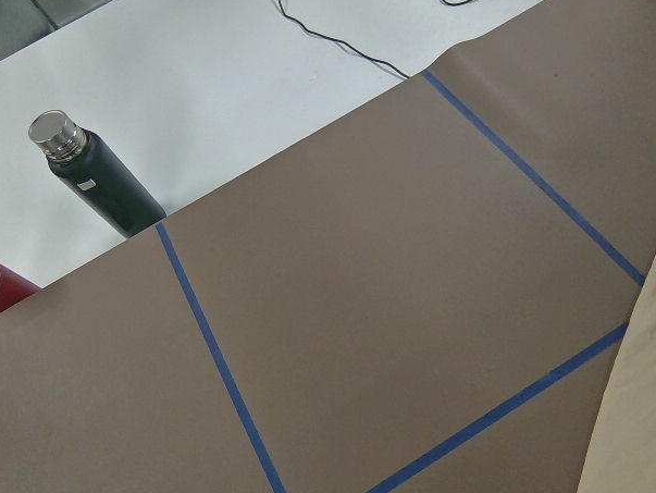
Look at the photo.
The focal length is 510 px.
Q1. Is the spot at x=544, y=389 or is the spot at x=111, y=168 the farther one from the camera?
A1. The spot at x=111, y=168.

Q2. The spot at x=132, y=5 or the spot at x=8, y=173, which one's closer?
A2. The spot at x=8, y=173.

Q3. I want to know how far the spot at x=16, y=369 is from the camera. In m, please.
A3. About 0.573 meters.

Q4. Depth reading at the spot at x=289, y=439 in m?
A4. About 0.483 meters.

Q5. How far back from the lens is the spot at x=577, y=451 in m?
A5. About 0.435 meters.

